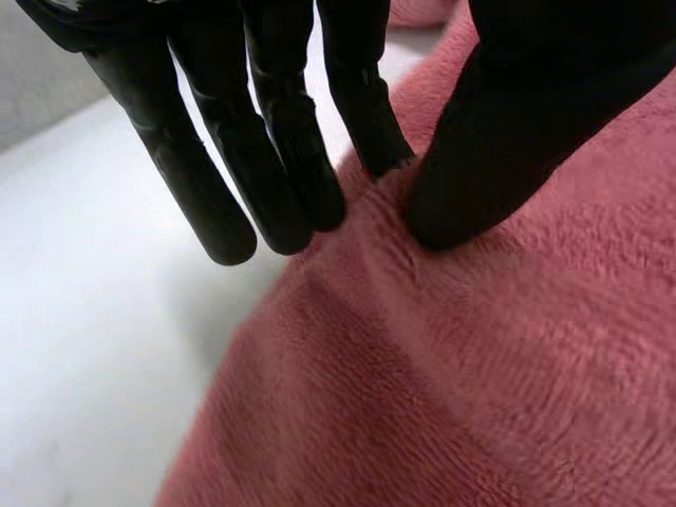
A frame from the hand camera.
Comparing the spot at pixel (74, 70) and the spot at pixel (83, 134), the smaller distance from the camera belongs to the spot at pixel (83, 134).
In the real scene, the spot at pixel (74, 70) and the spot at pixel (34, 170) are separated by 20.9 centimeters, point to point.
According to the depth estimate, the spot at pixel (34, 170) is 43.8 centimeters from the camera.
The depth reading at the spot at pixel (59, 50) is 54.5 centimeters.
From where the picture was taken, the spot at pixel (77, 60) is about 56.1 centimeters away.
